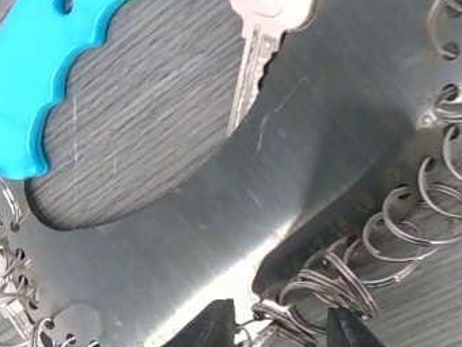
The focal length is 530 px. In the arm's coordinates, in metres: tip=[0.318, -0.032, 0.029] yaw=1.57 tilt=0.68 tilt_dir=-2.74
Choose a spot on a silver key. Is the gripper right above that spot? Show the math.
Silver key: at (275, 8)
Spot straight below the gripper: (287, 307)
Gap right in the picture ≈ -0.003 m
Gap up in the picture ≈ 0.082 m
Picture right, in the arm's axes = (cos(yaw), sin(yaw)) = (cos(1.57), sin(1.57)) = (0.001, 1.000)
Picture up, in the arm's axes = (-sin(yaw), cos(yaw)) = (-1.000, 0.001)
Move = gap right * picture right + gap up * picture up = -0.003 * (0.001, 1.000) + 0.082 * (-1.000, 0.001) = (-0.082, -0.003) m
Goal = tip + move = (0.318, -0.032) + (-0.082, -0.003) = (0.236, -0.035) m
Length of the move = sqrt((-0.082)^2 + (-0.003)^2) = 0.082 m
Lined up (within 0.02 m)? 0.082 >= 0.02, so no
